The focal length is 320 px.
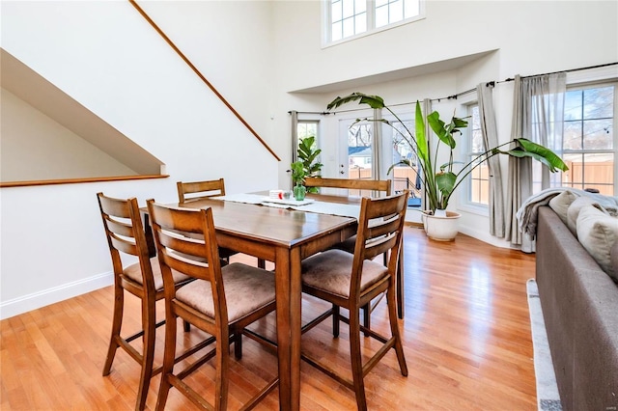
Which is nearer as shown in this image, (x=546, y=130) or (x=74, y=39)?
(x=74, y=39)

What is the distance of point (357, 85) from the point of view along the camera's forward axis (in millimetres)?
5480

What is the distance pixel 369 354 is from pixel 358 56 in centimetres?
454

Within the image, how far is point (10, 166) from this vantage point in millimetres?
3365

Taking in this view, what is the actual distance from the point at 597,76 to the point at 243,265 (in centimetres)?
397

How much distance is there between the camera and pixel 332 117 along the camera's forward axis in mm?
6066

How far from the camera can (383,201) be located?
138 cm

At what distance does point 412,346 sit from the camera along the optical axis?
1.90m

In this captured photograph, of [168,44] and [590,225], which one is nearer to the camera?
[590,225]

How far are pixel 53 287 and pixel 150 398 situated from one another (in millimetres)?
1649

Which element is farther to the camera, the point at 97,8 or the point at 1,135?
the point at 1,135

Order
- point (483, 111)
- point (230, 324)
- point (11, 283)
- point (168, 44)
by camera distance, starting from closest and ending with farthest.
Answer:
1. point (230, 324)
2. point (11, 283)
3. point (168, 44)
4. point (483, 111)

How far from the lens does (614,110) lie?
328cm

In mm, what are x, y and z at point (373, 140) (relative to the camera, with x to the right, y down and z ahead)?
(1121, -1138, 5527)

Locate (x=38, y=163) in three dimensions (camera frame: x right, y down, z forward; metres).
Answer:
(-3.03, -0.47, 3.54)

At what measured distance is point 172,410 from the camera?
1447 mm

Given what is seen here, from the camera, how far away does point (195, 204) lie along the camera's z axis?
2266mm

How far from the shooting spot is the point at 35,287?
2432mm

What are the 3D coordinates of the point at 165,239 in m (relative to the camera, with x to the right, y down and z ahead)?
(-0.58, 0.14, 1.28)

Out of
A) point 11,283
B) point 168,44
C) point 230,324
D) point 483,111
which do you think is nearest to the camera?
point 230,324

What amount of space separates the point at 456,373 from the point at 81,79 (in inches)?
133

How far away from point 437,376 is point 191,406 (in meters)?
1.23

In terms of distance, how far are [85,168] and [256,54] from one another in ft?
11.5
